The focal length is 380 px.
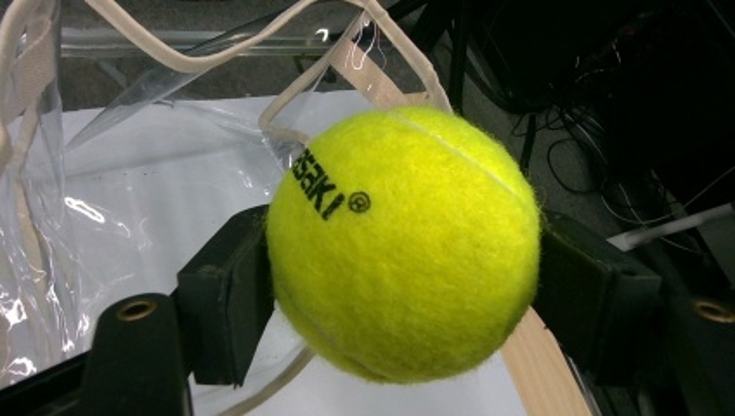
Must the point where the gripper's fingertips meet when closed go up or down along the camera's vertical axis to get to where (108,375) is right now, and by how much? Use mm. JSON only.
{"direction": "down", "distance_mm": 17}

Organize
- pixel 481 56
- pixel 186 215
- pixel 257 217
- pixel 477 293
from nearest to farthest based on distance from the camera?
pixel 477 293 < pixel 257 217 < pixel 186 215 < pixel 481 56

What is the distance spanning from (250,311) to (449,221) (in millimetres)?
44

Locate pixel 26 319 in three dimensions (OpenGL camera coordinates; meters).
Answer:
(-0.242, -0.080, -0.267)

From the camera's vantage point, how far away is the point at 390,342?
7.1cm

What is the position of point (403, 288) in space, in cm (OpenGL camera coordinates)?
(0.7, -1.5, -6.8)

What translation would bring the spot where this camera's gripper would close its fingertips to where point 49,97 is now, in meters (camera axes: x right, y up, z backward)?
(-0.182, 0.066, -0.091)

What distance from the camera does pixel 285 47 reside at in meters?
1.375

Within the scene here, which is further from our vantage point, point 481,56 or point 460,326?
point 481,56

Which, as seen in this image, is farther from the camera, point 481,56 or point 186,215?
point 481,56

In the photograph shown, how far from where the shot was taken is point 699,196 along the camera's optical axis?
1381 millimetres

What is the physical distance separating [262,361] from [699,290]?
6.035 feet

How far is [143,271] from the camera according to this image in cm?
30.5

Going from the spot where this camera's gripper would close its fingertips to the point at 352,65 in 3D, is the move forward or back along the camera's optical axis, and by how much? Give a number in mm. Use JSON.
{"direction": "forward", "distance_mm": 187}

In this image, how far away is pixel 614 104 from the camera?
1.619 metres

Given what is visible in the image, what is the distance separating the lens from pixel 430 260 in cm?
6.8

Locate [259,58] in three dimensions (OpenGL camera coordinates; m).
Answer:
(-0.383, 0.532, -1.337)

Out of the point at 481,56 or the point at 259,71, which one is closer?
the point at 259,71

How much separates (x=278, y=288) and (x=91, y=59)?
1399 millimetres

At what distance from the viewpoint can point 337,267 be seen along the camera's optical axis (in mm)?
73

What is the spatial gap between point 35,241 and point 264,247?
30.4 cm

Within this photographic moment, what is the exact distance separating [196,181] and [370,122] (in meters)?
0.310

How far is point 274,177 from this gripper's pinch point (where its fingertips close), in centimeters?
28.6

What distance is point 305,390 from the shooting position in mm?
312

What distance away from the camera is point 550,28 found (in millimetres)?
1319

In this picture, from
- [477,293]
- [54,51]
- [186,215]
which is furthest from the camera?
[186,215]
